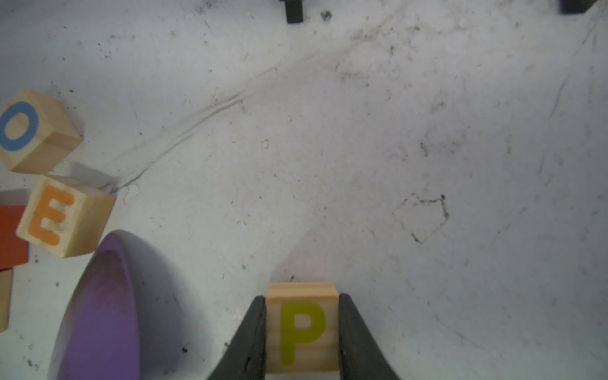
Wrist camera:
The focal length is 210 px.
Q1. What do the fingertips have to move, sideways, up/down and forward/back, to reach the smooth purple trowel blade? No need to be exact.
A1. Go 3in to the left, 0in down and 1in back.

